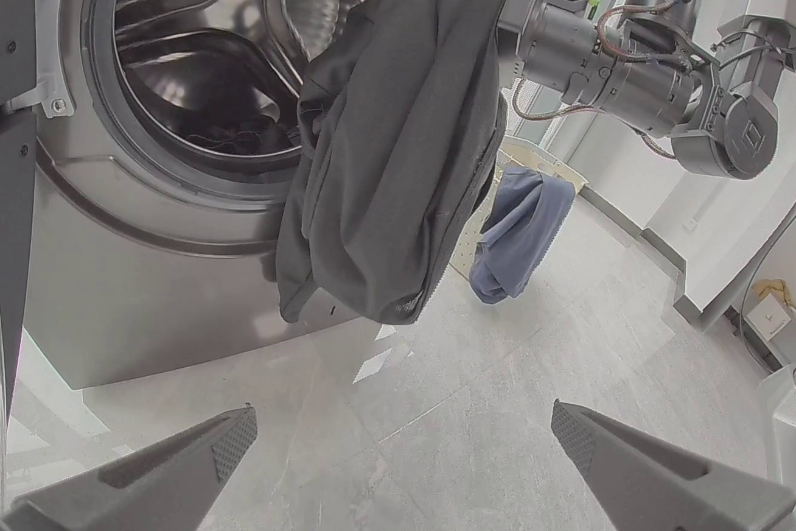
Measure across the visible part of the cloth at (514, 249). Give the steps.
Physical size ≈ 30.6 cm
Edges: (495, 303), (542, 174)
Size in the image = √((542 − 495)² + (303 − 174)²) = 137 px
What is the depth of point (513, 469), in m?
0.40
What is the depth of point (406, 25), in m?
0.17
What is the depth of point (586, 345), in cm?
73.9
